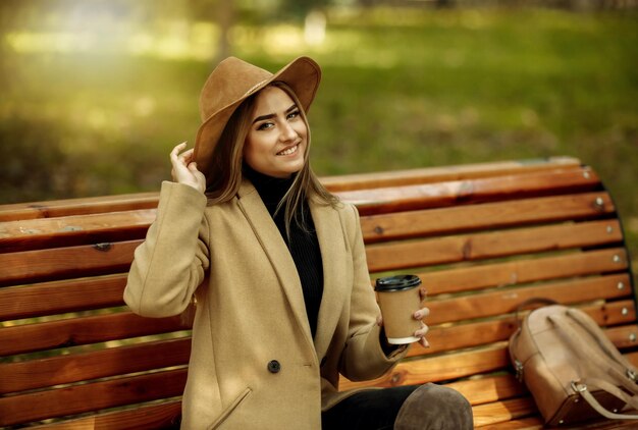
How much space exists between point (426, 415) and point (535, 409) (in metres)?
1.12

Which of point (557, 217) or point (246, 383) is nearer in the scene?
point (246, 383)

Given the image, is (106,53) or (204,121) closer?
(204,121)

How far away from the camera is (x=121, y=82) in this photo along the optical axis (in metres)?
12.3

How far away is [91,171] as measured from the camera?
767 centimetres

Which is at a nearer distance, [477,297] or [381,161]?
[477,297]

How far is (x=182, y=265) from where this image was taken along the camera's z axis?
262 cm

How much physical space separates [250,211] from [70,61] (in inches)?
431

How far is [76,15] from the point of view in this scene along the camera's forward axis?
13250mm

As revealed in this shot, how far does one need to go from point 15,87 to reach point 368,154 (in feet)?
14.3

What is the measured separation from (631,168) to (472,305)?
5.76 meters

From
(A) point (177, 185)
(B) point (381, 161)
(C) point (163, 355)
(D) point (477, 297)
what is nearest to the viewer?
(A) point (177, 185)

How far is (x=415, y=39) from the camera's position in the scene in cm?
1873

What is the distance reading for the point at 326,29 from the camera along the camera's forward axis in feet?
67.5

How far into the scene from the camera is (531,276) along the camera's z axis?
13.0ft

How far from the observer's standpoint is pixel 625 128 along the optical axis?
34.4 feet

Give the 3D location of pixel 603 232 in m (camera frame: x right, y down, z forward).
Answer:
(1.31, 0.08, 4.12)

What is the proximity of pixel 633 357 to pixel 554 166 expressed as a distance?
3.07 feet

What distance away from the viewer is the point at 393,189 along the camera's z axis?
3.77 meters

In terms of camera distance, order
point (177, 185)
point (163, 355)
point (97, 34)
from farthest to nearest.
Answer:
point (97, 34), point (163, 355), point (177, 185)

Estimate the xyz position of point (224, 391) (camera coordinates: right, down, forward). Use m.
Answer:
(-0.29, 0.55, 2.80)

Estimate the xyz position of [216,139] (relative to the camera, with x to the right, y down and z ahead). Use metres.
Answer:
(-0.33, -0.24, 2.89)

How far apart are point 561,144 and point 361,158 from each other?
8.01 feet
